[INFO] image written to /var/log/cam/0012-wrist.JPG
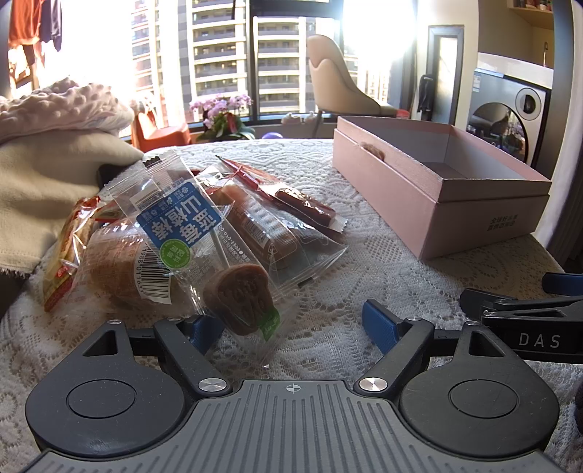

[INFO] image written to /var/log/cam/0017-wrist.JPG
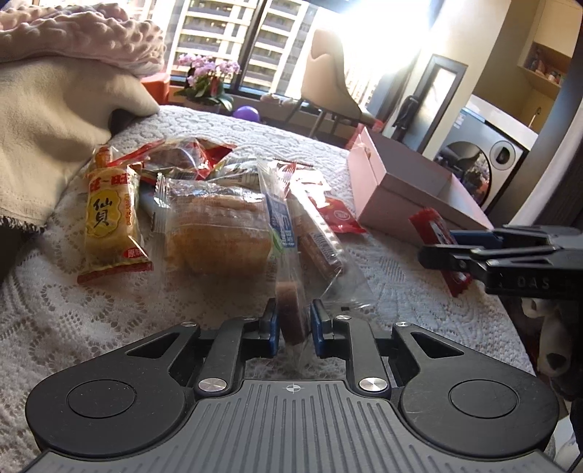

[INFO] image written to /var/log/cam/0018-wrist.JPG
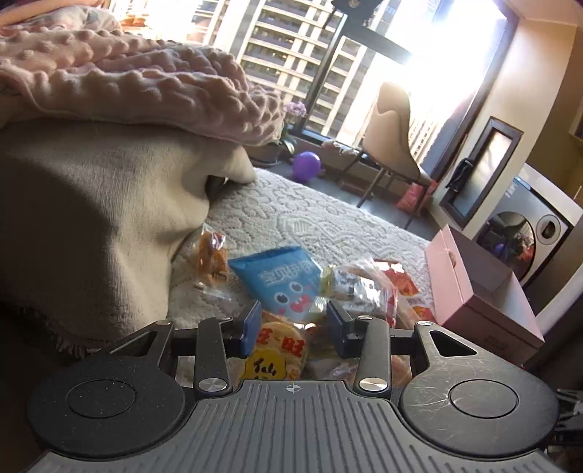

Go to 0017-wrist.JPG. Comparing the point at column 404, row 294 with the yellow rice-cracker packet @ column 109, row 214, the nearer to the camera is the yellow rice-cracker packet @ column 109, row 214.
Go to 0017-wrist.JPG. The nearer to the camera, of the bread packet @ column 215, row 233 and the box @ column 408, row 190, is the bread packet.
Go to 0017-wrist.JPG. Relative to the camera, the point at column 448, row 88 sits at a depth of 1605mm.
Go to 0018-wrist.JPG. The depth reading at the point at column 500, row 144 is 1603mm.
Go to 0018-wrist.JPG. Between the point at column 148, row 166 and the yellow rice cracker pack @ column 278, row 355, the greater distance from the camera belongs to the yellow rice cracker pack @ column 278, row 355.
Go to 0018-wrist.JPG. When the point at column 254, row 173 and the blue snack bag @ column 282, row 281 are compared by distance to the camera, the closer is the blue snack bag @ column 282, row 281.
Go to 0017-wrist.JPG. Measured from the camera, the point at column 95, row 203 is 156mm away.
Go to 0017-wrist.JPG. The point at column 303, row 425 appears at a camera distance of 48mm.
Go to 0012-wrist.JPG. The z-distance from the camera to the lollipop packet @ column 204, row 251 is 129mm.
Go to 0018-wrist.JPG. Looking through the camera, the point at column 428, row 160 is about 2416mm away.
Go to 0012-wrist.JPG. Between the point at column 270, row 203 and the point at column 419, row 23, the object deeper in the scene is the point at column 419, row 23.
